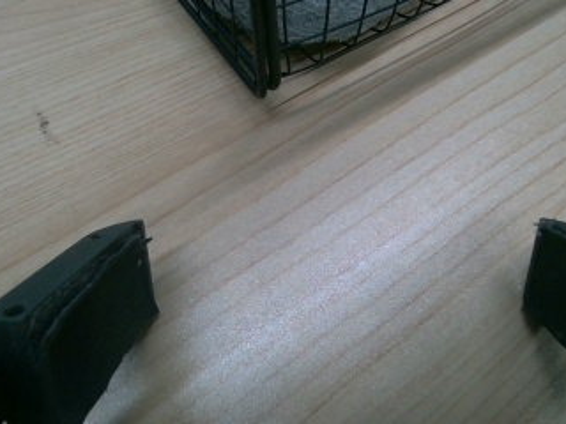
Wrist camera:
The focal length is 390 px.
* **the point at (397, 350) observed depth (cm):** 9.1
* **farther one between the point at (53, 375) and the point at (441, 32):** point at (441, 32)
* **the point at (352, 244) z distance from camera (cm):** 10.4
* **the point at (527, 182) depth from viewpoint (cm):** 11.0
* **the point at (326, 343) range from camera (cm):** 9.3
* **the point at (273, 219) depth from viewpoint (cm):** 10.9
